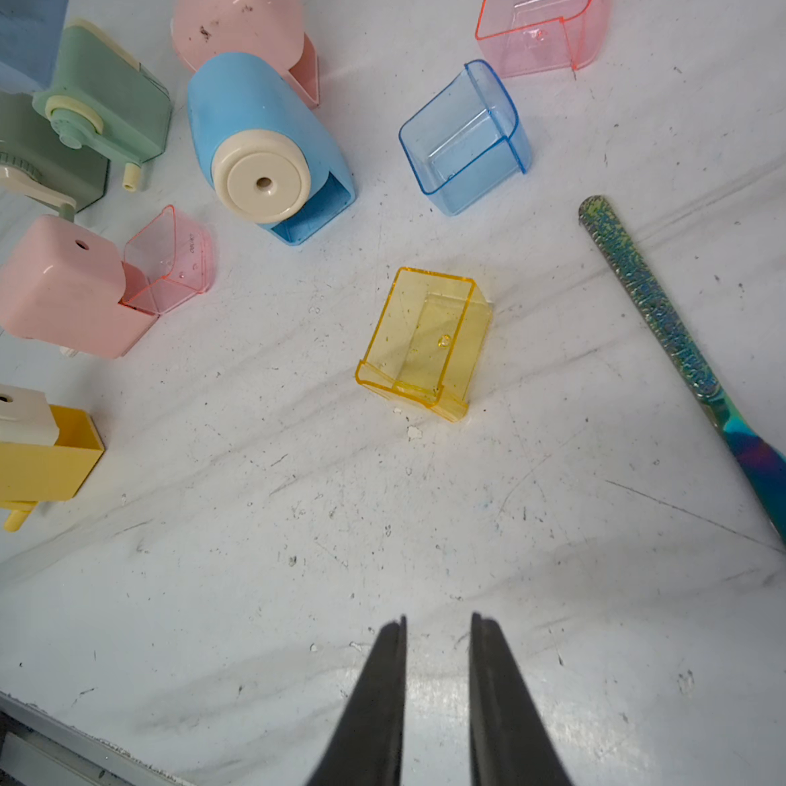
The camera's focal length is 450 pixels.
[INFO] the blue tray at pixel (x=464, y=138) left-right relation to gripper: Right
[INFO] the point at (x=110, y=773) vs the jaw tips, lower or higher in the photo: Lower
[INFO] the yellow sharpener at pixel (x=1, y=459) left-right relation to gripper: Left
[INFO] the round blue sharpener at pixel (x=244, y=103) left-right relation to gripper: Left
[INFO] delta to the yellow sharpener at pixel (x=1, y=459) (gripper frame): Left 27.9 cm, down 7.8 cm, forward 17.2 cm
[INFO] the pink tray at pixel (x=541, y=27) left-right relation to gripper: Right
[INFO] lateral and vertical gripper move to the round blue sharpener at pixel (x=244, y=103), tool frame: Left 9.8 cm, up 10.5 cm
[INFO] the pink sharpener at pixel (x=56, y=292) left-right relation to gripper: Left
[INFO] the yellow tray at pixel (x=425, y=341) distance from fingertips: 16.7 cm
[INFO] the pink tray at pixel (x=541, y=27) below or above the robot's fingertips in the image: Above
